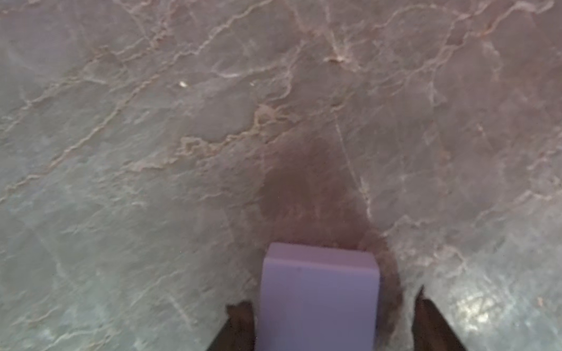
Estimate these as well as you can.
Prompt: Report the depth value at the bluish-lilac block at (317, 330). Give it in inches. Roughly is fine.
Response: 4

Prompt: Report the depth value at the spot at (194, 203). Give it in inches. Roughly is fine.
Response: 4

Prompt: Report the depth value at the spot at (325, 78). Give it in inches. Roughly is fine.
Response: 4

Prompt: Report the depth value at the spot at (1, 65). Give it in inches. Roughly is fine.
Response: 4

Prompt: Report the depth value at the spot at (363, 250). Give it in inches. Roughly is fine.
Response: 4

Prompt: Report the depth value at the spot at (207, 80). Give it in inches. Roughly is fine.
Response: 4

